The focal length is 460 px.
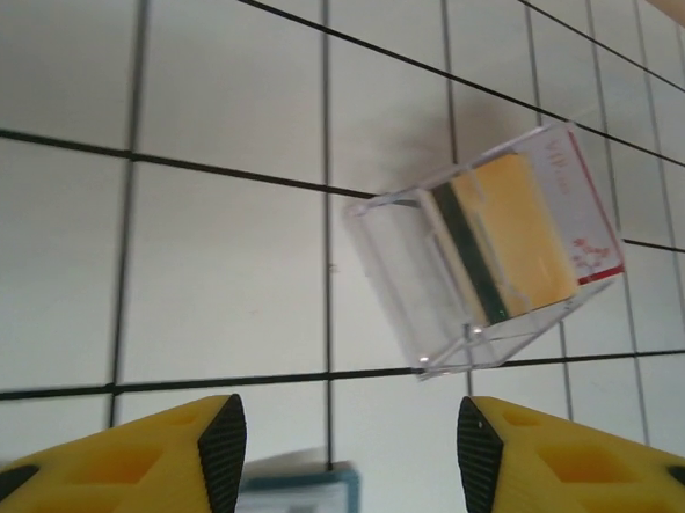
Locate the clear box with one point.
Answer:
(486,259)

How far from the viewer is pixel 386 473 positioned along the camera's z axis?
0.801 ft

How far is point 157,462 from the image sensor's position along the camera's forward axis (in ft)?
0.218

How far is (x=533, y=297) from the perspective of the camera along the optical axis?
0.253 meters

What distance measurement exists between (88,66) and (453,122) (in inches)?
8.75

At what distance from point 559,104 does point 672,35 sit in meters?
0.297

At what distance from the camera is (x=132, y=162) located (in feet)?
0.665

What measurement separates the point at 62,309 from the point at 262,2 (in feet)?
0.619

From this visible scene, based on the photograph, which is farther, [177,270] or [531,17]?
[531,17]

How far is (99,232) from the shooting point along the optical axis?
0.192m

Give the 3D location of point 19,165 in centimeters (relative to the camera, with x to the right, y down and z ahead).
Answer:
(-12.8, -3.6, 18.0)

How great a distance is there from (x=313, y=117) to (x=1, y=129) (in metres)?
0.144

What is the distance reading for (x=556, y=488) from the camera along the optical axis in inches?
2.31

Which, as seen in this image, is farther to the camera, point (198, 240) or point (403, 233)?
point (403, 233)

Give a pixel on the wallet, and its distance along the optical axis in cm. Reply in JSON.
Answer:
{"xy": [294, 497], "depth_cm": 20.7}

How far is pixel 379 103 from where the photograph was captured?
0.930 feet

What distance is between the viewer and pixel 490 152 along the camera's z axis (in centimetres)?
24.7

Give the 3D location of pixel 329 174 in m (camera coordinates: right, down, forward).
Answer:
(-0.007, -0.046, 0.256)

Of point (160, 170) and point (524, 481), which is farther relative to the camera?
point (160, 170)
